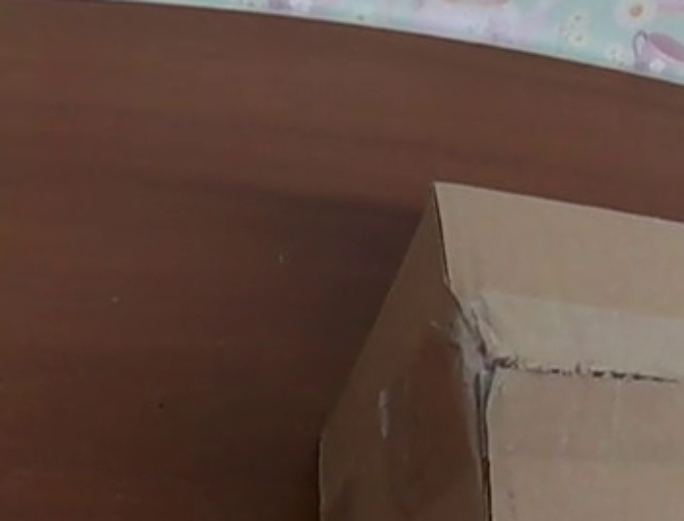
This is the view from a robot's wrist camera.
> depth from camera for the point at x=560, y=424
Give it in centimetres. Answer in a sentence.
In camera coordinates, the point at x=560, y=424 has a depth of 19.9 cm.
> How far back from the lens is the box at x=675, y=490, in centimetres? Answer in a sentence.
The box at x=675, y=490 appears at a camera distance of 19.4 cm.
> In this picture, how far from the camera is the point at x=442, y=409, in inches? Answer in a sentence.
Looking through the camera, the point at x=442, y=409 is about 8.6 in away.
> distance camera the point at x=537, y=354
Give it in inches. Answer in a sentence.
The distance between the lens and the point at x=537, y=354 is 8.2 in.
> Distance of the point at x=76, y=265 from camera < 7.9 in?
nope
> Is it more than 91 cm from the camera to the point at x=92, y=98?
nope
